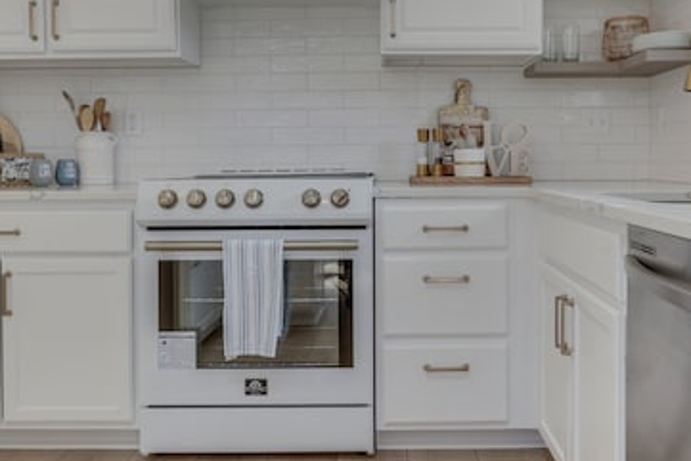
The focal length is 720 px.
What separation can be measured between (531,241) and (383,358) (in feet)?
2.08

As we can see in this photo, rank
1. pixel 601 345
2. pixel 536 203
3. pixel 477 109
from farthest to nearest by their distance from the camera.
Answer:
pixel 477 109
pixel 536 203
pixel 601 345

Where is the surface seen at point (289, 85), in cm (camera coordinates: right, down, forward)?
(-23, -62, 300)

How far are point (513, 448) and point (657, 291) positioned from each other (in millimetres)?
1337

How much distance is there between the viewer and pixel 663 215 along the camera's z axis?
131 cm

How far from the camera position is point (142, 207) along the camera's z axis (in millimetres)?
2398

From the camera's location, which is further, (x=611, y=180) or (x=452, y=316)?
(x=611, y=180)

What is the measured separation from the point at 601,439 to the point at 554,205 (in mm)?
717

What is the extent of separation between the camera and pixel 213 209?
2.39 metres

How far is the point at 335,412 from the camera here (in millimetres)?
2441

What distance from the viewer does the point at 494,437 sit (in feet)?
8.26

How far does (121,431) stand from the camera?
8.42 ft

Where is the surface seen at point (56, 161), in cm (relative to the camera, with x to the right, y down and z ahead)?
(-119, -29, 301)

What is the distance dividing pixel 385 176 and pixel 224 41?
35.1 inches

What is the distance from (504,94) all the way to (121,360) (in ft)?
5.92

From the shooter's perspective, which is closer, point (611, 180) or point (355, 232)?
point (355, 232)

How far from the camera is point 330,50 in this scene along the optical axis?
2976 mm

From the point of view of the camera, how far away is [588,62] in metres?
2.81

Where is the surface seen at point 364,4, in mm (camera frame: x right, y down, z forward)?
(81, -941, 2906)

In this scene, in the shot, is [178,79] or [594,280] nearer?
[594,280]

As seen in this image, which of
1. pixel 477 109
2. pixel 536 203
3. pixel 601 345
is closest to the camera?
pixel 601 345

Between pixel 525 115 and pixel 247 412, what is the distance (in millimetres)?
1614

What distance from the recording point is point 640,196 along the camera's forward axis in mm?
1987
